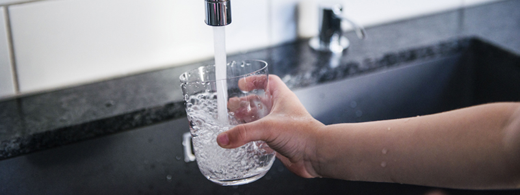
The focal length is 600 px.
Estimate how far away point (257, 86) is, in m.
0.513
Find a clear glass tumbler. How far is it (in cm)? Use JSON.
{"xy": [236, 111], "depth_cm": 52.3}
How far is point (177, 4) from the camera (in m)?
0.736
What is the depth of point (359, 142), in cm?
53.5
